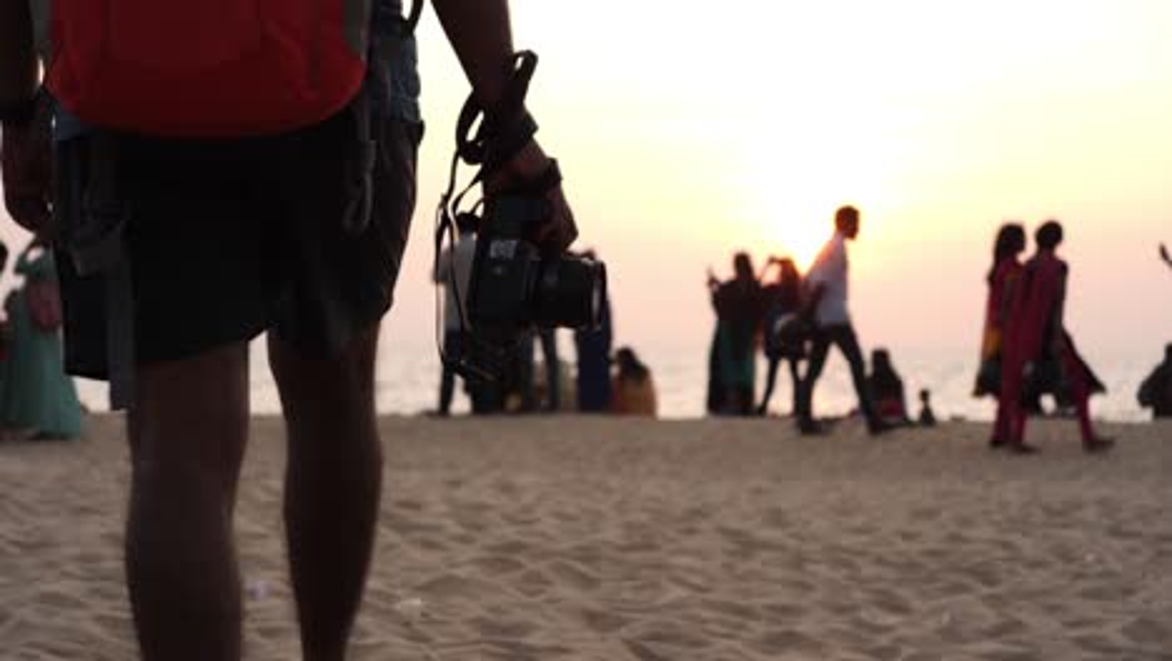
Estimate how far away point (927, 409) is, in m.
13.539
